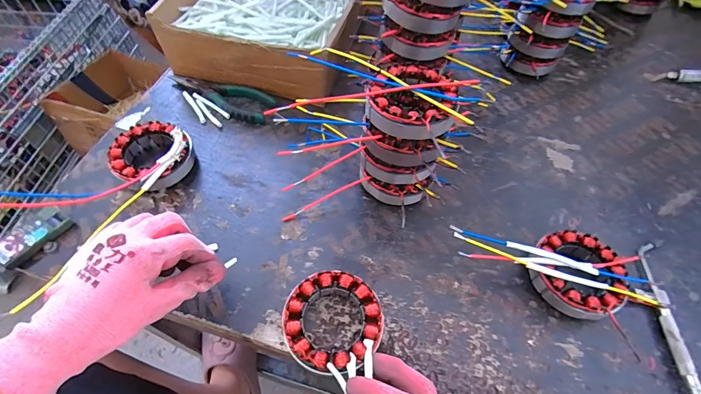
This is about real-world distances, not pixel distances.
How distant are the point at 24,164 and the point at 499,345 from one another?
1076 mm

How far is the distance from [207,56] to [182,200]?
199 mm

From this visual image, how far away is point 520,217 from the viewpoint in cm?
41.1

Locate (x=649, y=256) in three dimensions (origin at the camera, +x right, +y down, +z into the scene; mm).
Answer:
(330, 66, 386)

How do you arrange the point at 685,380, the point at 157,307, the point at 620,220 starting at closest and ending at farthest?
1. the point at 157,307
2. the point at 685,380
3. the point at 620,220

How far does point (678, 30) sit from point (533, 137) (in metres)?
0.471

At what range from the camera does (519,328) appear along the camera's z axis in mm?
339

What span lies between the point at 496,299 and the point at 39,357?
1.197 ft

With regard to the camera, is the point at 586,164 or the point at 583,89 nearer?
the point at 586,164

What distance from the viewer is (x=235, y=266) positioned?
1.166 feet

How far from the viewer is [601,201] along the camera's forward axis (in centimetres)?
43.4

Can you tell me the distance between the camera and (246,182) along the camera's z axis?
1.363ft

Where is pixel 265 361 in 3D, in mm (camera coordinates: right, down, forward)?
(-163, 316, 669)

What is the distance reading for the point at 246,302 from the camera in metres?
0.337

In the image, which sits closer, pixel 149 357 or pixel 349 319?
pixel 349 319

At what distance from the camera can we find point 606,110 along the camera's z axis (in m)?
0.530

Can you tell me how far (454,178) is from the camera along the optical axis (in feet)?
1.438

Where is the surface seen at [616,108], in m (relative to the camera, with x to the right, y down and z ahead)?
(0.405, -0.134, 0.532)

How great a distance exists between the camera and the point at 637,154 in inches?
18.85

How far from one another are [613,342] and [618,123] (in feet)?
1.104

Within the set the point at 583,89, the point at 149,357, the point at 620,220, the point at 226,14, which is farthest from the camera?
the point at 149,357

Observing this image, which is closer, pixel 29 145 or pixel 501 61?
pixel 501 61

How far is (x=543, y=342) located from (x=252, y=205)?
0.327 metres
